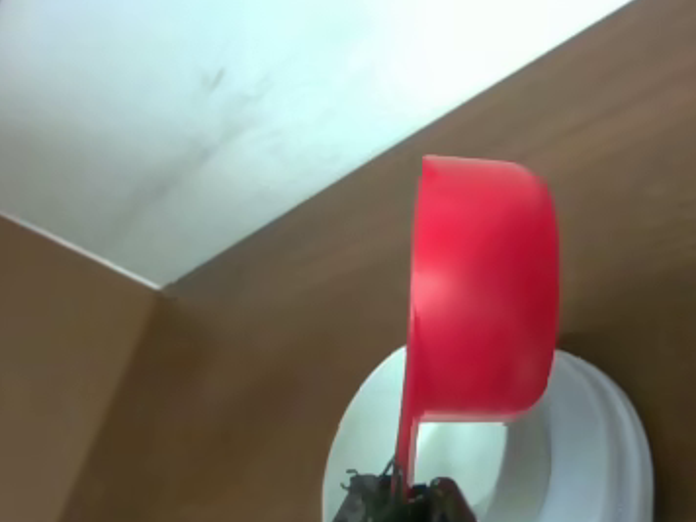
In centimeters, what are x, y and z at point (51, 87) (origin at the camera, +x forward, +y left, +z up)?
(75.1, 32.8, 19.4)

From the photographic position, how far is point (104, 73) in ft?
2.326

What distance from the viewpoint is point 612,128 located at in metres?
0.416

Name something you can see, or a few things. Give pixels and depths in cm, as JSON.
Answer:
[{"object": "red scoop", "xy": [481, 288], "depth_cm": 10.3}, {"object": "scale", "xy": [589, 483], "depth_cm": 25.9}]

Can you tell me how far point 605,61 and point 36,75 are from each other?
60.6 cm

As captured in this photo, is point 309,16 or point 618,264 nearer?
point 618,264

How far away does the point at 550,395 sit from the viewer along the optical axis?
11.60 inches

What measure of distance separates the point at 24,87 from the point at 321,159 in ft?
1.140

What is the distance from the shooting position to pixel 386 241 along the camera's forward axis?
583mm

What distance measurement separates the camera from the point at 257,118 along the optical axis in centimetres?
70.3

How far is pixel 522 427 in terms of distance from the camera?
0.266 m

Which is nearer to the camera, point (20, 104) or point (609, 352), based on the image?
point (609, 352)

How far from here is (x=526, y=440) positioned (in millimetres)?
266

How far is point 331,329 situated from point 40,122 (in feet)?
1.579

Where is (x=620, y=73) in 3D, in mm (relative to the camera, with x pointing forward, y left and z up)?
(439, -196, 135)

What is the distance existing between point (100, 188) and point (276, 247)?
282mm

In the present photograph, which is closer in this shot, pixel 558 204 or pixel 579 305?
pixel 579 305

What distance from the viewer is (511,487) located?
248mm
